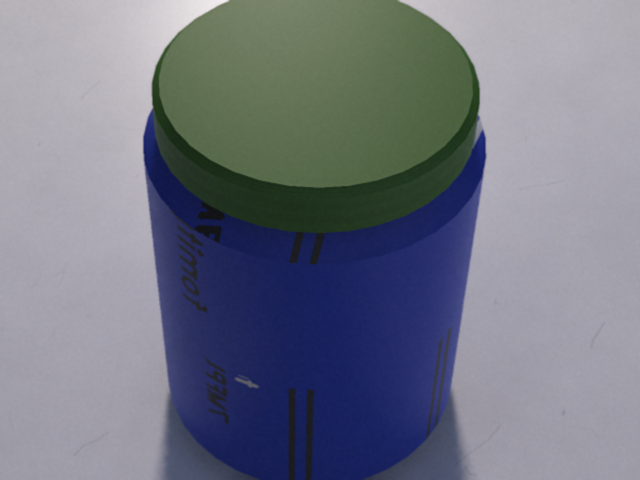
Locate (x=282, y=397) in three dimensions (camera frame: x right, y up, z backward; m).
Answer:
(-0.010, -0.042, -0.345)

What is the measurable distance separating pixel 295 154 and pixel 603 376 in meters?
0.160

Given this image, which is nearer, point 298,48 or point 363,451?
point 298,48

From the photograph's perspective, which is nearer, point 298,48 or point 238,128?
point 238,128

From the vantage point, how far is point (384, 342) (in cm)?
33.4

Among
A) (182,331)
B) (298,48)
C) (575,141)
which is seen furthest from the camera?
(575,141)

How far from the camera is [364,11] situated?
0.340m

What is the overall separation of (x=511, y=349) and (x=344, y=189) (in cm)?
14.5

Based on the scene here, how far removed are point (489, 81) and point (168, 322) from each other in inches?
8.07

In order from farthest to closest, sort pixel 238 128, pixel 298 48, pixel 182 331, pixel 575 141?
pixel 575 141
pixel 182 331
pixel 298 48
pixel 238 128

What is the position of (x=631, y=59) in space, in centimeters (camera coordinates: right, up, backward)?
(12.6, 7.3, -52.3)

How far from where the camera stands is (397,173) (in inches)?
11.75

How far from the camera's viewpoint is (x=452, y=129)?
309 millimetres

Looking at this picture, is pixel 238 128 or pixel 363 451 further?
pixel 363 451

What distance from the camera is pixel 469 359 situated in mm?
417

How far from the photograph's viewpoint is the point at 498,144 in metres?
0.487

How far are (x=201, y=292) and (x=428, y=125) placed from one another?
0.072 metres

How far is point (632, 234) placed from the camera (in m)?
0.456

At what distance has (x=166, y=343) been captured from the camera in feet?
1.230

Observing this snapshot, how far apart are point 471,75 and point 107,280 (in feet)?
0.549

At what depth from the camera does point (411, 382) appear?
35.5 cm

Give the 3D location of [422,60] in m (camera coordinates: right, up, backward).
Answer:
(0.026, 0.045, -0.327)

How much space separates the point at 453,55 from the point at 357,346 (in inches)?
3.07
